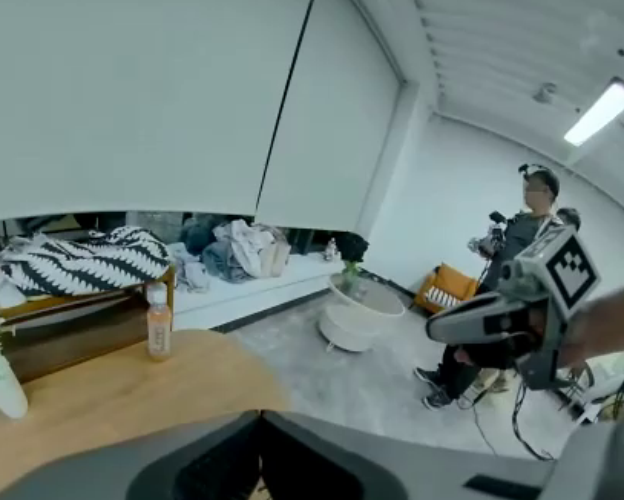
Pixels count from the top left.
How much farther from the camera is the spot at (410, 269) than the spot at (445, 410) (m)? 2.31 metres.
